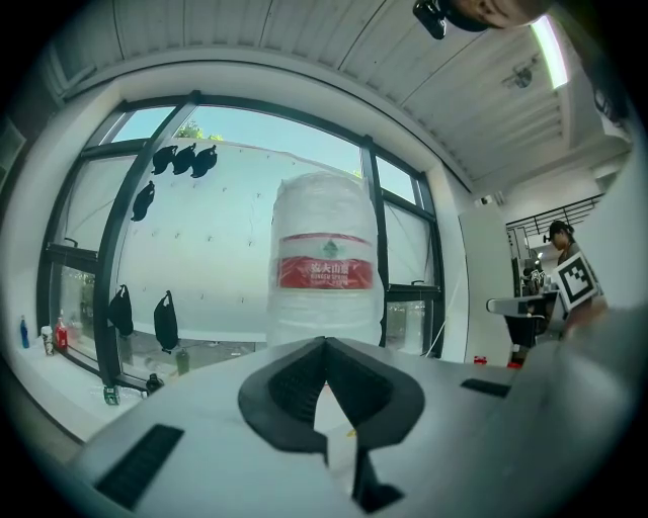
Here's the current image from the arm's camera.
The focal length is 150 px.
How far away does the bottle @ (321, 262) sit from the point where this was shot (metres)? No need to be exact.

The depth is 0.26m.

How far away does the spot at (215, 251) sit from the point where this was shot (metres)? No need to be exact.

The depth is 0.74m.

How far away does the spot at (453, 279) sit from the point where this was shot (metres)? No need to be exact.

The depth is 1.31m.

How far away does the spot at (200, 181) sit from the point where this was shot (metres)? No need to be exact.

The depth is 0.75m.

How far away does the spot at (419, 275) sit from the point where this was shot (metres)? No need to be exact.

The depth is 1.31m.

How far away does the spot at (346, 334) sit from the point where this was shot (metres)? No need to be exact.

The depth is 0.26m.

